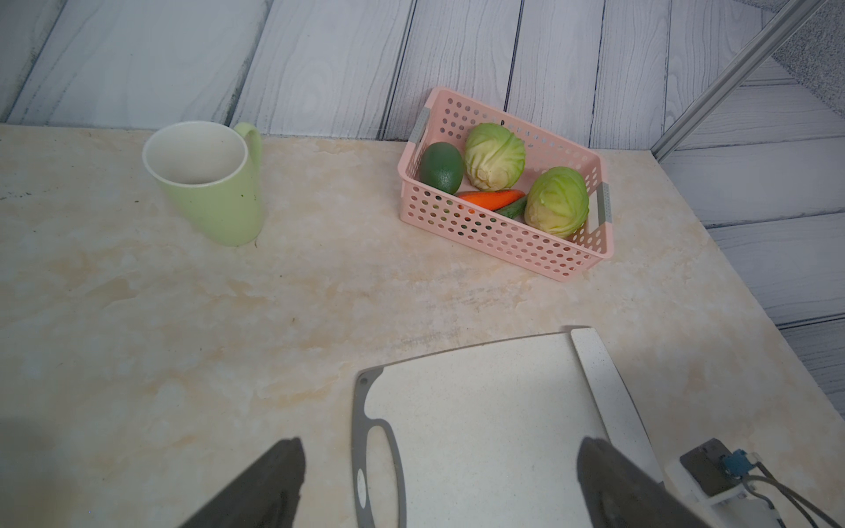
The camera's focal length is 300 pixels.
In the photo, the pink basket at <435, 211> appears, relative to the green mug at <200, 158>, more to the right.
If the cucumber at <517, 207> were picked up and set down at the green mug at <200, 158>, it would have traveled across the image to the left.
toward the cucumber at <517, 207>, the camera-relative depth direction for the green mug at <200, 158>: farther
